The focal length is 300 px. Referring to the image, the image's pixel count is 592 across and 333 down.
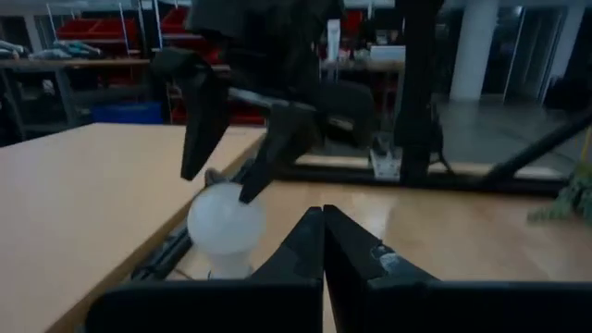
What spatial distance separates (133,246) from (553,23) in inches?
266.98

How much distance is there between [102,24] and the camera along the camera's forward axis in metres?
4.06

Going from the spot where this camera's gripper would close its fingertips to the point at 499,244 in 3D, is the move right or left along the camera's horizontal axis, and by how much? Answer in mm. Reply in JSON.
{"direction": "right", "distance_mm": 292}

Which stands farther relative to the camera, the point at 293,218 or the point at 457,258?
the point at 293,218

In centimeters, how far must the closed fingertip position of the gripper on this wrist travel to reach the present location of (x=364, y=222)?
41.1

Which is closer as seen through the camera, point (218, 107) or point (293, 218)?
point (218, 107)

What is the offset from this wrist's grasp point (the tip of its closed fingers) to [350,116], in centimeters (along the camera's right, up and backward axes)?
(2.6, 5.6, -9.8)

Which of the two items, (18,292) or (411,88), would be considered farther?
(411,88)

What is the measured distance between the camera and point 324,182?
654mm

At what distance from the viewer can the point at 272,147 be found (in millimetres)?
227

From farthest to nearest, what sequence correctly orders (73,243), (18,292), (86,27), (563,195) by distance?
(86,27) > (563,195) > (73,243) > (18,292)

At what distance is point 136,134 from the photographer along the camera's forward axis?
103.9 centimetres

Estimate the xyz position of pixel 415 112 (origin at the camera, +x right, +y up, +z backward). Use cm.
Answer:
(22.2, 10.7, -56.2)

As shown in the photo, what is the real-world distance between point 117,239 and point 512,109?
6399 mm

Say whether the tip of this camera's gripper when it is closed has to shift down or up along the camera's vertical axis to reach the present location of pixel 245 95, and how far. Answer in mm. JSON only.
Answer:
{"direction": "up", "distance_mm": 82}

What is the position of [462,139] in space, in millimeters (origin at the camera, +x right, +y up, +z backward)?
(2066, 376, -3728)

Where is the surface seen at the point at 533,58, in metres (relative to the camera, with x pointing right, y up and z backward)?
(4.110, 1.931, -5.171)

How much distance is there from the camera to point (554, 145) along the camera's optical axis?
55.3 centimetres

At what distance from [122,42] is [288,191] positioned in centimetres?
449.7

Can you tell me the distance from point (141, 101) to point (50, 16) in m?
3.00

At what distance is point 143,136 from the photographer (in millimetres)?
1012

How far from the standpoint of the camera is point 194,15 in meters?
0.20

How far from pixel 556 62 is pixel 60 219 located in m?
6.68

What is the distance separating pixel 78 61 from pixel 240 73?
134.96 inches

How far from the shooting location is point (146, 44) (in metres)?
3.73

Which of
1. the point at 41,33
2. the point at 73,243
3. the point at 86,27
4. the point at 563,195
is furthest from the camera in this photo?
the point at 41,33

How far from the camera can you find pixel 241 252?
0.851ft
